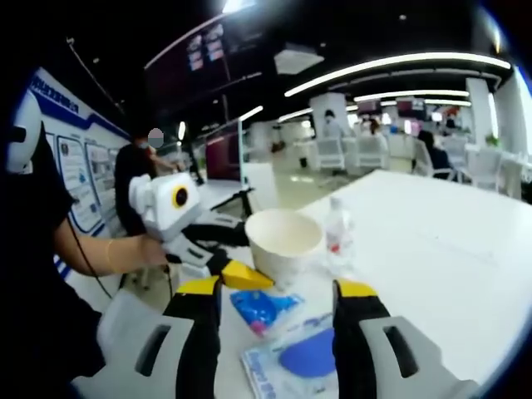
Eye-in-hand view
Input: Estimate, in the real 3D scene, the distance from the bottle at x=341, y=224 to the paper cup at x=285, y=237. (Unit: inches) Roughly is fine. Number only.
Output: 6
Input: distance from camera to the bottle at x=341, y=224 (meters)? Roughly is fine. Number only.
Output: 0.30
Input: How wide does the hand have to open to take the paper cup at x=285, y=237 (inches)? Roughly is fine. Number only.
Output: 3
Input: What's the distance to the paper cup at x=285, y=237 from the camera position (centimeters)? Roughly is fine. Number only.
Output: 18
